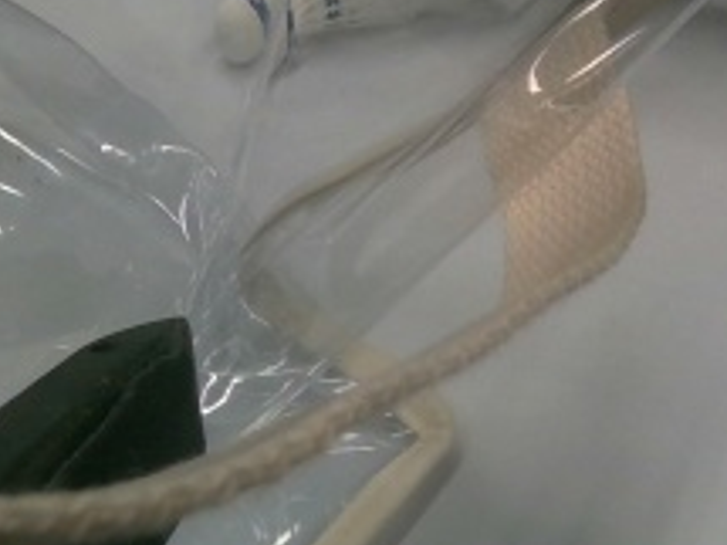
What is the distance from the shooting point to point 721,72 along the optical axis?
0.30 metres

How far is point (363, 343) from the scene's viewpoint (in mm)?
201

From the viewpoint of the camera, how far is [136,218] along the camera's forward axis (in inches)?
9.33

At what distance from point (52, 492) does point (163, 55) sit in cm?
26.0

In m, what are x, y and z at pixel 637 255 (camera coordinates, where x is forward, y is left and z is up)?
(0.228, -0.088, 0.006)

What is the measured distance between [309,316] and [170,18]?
0.18 m

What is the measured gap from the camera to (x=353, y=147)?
0.26 meters

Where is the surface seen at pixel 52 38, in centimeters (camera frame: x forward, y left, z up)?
(30.6, 11.8, 9.0)

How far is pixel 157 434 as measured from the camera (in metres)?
0.08

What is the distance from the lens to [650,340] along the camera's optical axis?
0.669 feet

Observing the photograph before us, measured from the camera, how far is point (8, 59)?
0.967 ft

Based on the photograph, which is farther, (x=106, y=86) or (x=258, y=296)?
(x=106, y=86)

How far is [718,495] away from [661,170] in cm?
13.0

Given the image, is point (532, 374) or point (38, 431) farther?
point (532, 374)

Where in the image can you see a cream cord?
[262, 455]

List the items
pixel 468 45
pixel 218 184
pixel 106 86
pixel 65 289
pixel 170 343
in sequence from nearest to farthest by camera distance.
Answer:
1. pixel 170 343
2. pixel 65 289
3. pixel 218 184
4. pixel 106 86
5. pixel 468 45

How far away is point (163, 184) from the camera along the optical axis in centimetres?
24.8

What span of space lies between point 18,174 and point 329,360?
0.422 feet
